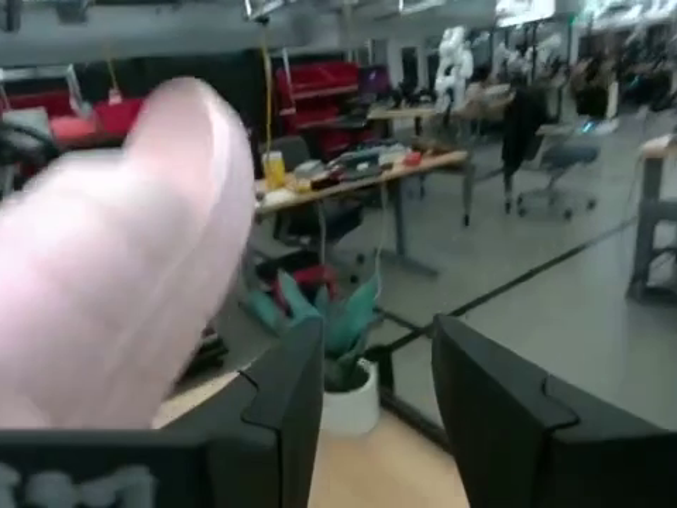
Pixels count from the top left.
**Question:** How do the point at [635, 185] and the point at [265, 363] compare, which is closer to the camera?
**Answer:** The point at [265, 363]

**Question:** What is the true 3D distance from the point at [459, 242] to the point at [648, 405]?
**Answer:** 1.96 m

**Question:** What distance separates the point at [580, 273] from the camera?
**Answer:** 2.85 m

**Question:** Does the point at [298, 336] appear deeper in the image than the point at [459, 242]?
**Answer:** Nope

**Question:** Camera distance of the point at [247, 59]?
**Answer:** 4.80 m

